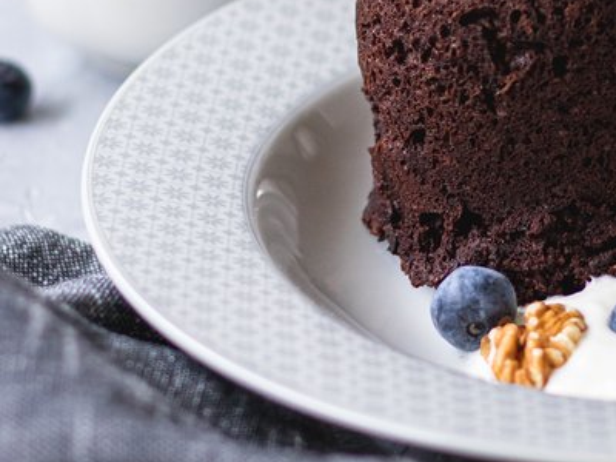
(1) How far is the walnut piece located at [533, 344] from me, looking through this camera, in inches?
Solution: Around 18.5 inches.
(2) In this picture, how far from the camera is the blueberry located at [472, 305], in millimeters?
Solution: Looks like 480 millimeters.
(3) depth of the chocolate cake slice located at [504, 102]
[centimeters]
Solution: Approximately 48.3 centimeters.
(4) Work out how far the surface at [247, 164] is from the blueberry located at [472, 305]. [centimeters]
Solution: It's about 5.7 centimeters.
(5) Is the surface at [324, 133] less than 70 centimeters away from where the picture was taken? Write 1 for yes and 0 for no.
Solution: 1
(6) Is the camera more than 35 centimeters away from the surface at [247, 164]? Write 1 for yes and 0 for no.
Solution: 1
